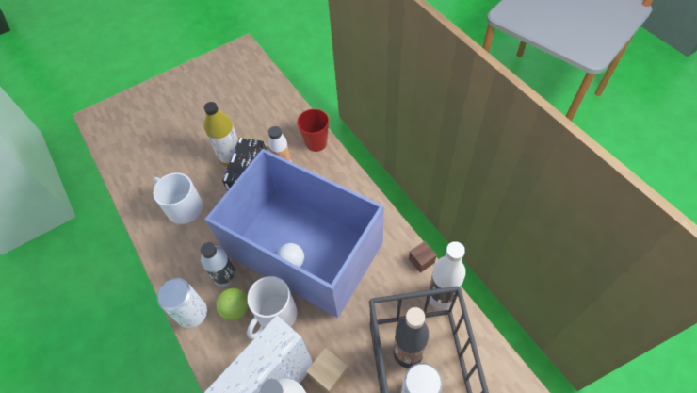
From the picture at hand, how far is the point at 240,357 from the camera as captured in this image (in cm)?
83.2

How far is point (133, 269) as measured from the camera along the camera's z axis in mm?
1825

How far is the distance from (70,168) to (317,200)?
56.31 inches

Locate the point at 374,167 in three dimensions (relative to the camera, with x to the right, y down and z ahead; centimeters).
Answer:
(10.4, -11.7, 200.5)

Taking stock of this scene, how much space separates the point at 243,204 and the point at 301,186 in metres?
0.135

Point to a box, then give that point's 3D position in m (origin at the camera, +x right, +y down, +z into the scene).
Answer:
(258,366), at (-0.145, 0.274, 0.824)

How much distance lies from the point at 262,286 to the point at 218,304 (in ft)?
0.339

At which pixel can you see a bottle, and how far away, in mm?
[218, 264], 1035 mm

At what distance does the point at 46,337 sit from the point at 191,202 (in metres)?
0.968

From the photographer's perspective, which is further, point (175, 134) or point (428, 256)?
point (175, 134)

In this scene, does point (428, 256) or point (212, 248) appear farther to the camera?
point (428, 256)

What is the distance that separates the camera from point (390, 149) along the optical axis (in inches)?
72.43

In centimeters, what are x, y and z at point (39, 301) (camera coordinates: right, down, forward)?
(-108.6, 36.7, 177.8)

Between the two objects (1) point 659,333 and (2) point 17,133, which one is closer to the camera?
(1) point 659,333

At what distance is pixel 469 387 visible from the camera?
97.7 centimetres

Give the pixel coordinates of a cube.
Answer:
(328,371)

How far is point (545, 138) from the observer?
3.489ft

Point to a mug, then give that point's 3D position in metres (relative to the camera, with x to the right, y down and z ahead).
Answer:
(175, 192), at (-0.423, -0.010, 1.232)

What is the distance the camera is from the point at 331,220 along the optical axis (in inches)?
46.80

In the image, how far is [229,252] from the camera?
1121mm

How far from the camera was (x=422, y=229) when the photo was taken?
1853 mm
